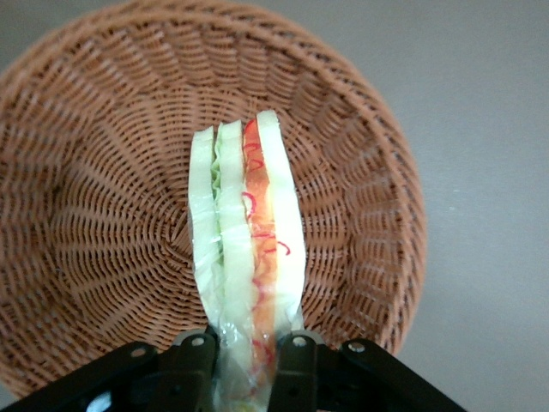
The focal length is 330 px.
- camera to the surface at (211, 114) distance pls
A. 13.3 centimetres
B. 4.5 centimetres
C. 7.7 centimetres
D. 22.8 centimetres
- D
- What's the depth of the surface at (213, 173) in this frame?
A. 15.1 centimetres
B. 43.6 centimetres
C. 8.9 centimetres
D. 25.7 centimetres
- A
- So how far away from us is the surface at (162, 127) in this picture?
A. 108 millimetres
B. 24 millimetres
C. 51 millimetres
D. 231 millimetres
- D
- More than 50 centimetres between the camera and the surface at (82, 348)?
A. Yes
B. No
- B
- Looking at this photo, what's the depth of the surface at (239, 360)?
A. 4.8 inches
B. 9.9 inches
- A
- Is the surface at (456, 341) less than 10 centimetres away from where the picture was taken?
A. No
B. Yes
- A
